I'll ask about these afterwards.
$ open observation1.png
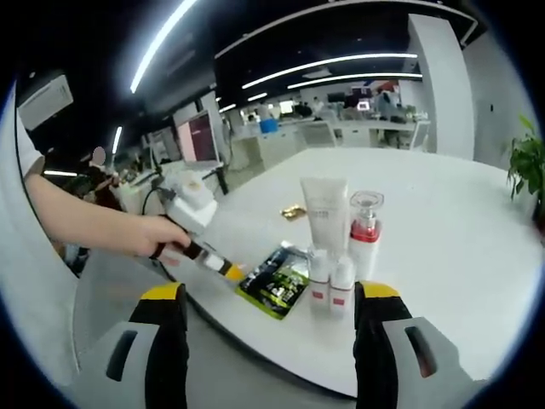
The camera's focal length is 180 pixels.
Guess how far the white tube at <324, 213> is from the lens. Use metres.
~0.22 metres
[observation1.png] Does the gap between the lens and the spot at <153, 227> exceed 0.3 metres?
no
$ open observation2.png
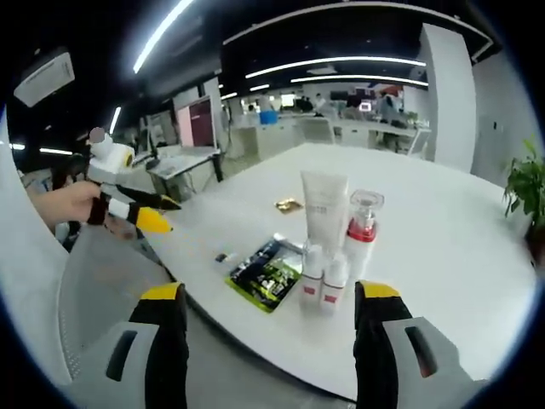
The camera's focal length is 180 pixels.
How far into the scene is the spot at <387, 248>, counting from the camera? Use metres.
~0.31 metres
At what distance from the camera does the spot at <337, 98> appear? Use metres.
~3.89 metres
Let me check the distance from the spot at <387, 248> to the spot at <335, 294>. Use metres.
~0.20 metres
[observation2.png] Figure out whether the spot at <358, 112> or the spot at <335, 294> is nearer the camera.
the spot at <335, 294>
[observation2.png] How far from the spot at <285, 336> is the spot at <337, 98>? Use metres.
~5.07 metres
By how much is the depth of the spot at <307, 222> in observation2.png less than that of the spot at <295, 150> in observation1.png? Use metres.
2.37 metres
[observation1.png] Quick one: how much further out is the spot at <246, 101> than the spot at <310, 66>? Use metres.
~1.01 metres
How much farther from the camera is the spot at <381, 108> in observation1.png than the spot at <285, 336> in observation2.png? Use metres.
3.05 metres
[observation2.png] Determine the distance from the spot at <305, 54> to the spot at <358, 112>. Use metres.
~1.95 metres
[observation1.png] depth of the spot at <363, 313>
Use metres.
~0.07 metres
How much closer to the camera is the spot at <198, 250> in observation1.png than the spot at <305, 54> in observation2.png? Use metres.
2.96 metres
